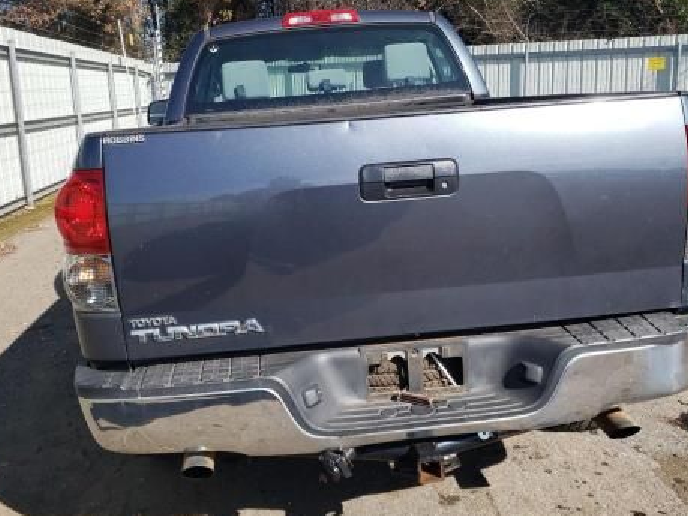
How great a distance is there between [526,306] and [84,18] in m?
30.2

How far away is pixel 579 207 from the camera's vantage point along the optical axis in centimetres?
256

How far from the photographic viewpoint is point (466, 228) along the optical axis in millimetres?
2534

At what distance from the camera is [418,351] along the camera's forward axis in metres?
2.61

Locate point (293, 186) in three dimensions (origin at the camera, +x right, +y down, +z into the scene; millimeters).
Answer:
(-170, -237, 2464)

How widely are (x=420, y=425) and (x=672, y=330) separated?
37.3 inches

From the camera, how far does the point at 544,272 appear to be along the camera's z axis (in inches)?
103

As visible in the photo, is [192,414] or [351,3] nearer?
[192,414]

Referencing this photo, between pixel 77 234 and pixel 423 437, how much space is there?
1.35m

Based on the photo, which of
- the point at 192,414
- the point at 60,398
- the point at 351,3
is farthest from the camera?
the point at 351,3

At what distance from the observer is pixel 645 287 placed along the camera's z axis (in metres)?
2.68

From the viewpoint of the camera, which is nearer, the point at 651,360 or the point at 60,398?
the point at 651,360

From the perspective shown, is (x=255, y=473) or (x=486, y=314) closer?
(x=486, y=314)

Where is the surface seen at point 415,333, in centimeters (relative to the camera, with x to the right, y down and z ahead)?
(25, 27, 262)

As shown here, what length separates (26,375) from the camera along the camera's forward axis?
15.9 ft

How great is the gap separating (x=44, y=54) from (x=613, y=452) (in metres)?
11.1

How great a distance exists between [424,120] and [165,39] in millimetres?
30284

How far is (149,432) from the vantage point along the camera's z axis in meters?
2.46

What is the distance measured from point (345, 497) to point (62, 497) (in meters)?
1.31

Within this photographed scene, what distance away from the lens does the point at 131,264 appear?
2461mm

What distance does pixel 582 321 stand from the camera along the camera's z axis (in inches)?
106

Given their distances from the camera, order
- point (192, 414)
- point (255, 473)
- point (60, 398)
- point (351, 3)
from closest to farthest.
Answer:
point (192, 414)
point (255, 473)
point (60, 398)
point (351, 3)

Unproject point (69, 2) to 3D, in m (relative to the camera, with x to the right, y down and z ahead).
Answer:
(-10.42, -9.71, 28.00)
